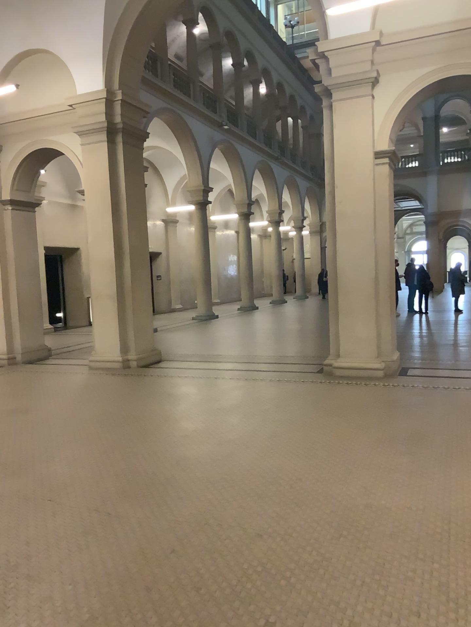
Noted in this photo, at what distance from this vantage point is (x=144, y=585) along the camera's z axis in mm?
2625

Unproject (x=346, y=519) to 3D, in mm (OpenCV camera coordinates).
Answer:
(690, 1319, 3227)

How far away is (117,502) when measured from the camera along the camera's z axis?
3.60 metres

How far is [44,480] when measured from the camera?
404 cm

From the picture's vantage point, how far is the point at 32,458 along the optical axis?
4.52 m

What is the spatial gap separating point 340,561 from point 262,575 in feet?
1.43

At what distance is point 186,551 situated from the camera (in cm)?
293

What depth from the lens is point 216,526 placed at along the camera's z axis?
10.5 ft

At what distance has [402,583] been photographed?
8.43ft

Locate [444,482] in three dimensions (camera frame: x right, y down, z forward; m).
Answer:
(1.48, 1.25, 3.69)

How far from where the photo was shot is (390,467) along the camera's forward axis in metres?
4.00

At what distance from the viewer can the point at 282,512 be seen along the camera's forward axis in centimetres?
335

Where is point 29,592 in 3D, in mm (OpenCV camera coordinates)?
(-1023, 1430, 2600)

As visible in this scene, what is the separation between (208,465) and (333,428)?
140 cm
